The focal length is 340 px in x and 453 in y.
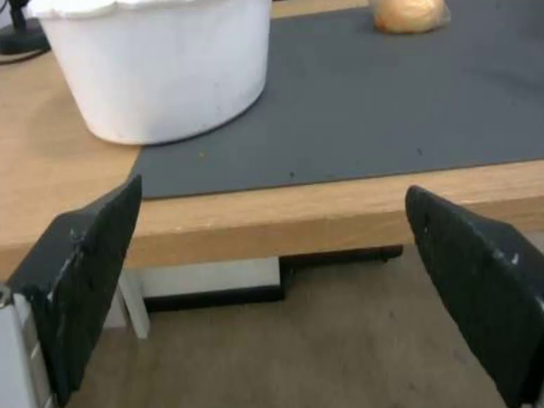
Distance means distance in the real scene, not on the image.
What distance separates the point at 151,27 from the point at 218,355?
943mm

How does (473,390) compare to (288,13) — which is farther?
(473,390)

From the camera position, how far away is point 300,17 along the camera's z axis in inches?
21.50

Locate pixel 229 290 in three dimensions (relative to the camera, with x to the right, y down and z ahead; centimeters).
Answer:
(-15.1, 22.6, 119.0)

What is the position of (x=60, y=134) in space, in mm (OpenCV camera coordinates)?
(-218, -54, 335)

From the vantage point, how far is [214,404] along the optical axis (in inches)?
37.70

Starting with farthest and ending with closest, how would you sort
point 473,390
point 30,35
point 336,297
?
1. point 336,297
2. point 473,390
3. point 30,35

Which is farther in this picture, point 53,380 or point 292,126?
point 292,126

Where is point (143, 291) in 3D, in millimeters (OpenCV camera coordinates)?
(-449, 228, 1162)

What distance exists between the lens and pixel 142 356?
1.073m

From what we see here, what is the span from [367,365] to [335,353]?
91mm

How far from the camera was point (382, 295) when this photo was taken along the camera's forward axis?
3.869ft

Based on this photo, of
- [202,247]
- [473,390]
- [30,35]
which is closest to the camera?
[202,247]

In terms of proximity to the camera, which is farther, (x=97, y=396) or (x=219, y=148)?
(x=97, y=396)

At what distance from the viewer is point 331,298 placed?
3.879ft

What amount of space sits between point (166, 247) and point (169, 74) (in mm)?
103

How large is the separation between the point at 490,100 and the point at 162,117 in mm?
277

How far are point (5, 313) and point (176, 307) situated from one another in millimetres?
1180

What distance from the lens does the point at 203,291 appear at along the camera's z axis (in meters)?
1.187

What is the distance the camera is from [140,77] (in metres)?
0.258

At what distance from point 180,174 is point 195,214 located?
41 mm

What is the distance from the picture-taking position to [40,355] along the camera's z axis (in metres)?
0.072

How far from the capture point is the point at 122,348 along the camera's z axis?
1097 millimetres
